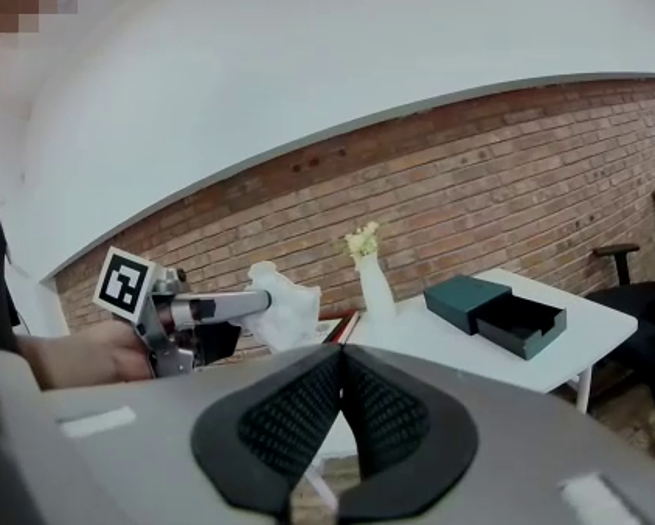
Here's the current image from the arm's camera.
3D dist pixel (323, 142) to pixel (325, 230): 35 cm
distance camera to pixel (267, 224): 94 cm
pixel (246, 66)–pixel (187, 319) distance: 95 cm
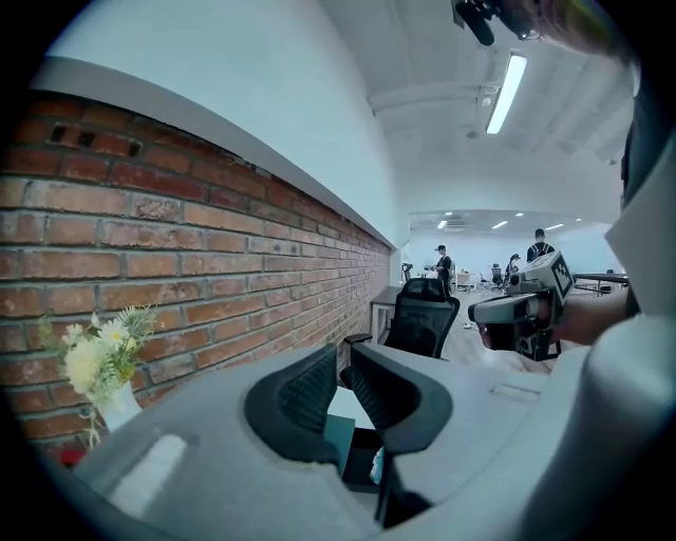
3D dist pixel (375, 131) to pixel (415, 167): 172 cm
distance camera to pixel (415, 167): 258 cm
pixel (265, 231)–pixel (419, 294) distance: 118 cm
